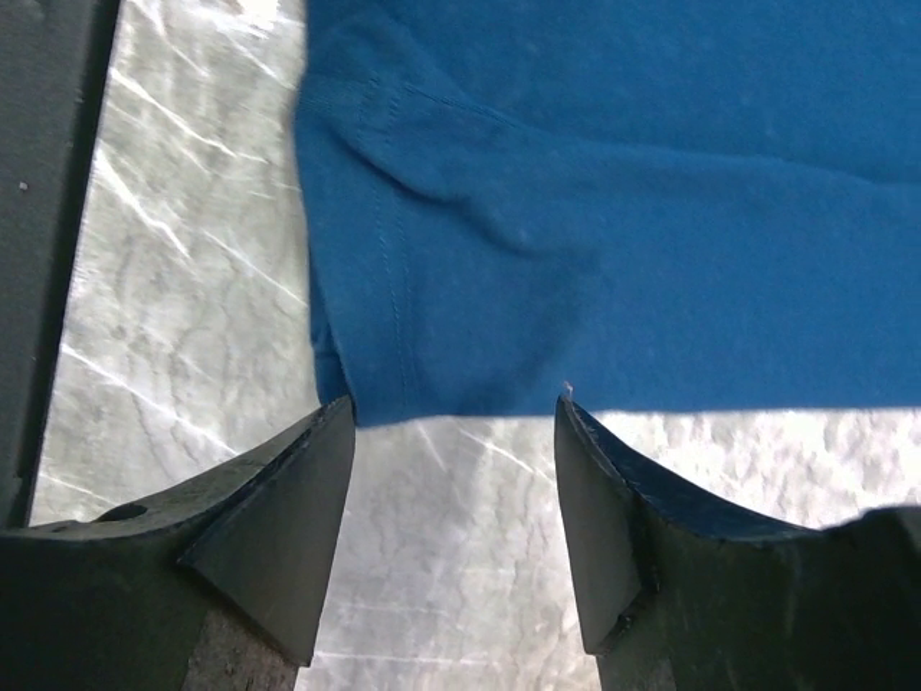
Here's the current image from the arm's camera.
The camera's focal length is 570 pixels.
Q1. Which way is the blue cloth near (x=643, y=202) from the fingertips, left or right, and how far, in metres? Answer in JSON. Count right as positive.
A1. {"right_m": 0.057}

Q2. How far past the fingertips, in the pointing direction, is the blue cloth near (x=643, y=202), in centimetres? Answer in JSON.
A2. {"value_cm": 6.1}

